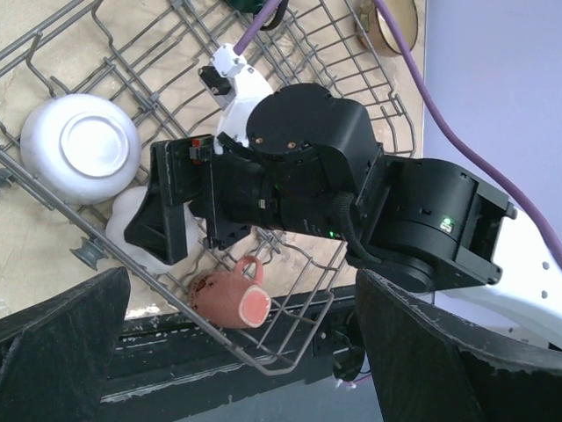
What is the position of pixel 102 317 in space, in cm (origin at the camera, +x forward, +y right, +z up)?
(11.8, -5.8, -3.4)

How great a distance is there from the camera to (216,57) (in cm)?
29.2

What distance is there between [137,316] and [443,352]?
41.0cm

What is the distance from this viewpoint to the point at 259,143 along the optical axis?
8.63 inches

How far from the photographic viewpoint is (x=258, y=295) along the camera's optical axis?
1.378 feet

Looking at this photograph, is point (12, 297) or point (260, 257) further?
point (260, 257)

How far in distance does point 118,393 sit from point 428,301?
0.688 meters

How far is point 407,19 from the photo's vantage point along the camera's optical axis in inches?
27.52

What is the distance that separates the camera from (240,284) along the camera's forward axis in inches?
16.84

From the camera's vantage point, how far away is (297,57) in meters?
0.579

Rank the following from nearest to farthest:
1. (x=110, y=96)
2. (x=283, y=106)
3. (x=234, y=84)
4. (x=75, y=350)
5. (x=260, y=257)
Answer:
(x=75, y=350)
(x=283, y=106)
(x=234, y=84)
(x=110, y=96)
(x=260, y=257)

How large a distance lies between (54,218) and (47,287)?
69 millimetres

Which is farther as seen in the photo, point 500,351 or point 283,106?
point 283,106

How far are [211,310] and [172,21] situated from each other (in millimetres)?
344

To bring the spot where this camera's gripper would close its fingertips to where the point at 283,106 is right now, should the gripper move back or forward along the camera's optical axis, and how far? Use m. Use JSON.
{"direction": "forward", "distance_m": 0.080}

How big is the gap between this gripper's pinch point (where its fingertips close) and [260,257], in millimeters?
396

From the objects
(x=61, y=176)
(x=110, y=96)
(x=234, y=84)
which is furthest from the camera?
(x=110, y=96)

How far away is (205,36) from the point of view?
473 millimetres

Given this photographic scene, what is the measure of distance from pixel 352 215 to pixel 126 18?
1.145 feet

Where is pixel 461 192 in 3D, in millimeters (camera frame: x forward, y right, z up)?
(239, 111, 11)

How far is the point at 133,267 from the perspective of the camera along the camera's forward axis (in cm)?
32.9

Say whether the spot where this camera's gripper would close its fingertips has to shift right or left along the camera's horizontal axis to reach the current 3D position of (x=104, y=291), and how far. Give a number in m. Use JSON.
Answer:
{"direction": "left", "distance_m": 0.042}

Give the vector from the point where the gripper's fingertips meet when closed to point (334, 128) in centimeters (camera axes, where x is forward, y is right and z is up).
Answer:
(5.7, 4.4, 6.9)

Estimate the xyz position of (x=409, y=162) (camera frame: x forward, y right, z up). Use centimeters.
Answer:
(26.0, 8.6, 3.3)

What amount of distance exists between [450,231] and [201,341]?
0.355 metres

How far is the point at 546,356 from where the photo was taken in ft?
0.227

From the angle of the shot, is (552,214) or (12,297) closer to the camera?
(12,297)
